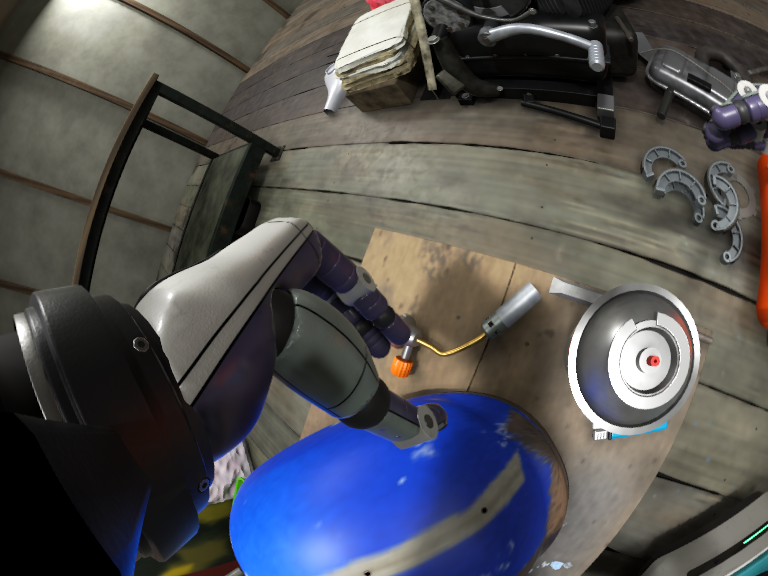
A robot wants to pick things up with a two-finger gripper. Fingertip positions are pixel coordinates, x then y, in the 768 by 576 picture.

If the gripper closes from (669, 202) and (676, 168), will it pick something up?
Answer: Yes

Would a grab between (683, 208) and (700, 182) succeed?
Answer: Yes

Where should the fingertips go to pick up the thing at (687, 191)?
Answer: [[685, 211], [709, 225]]

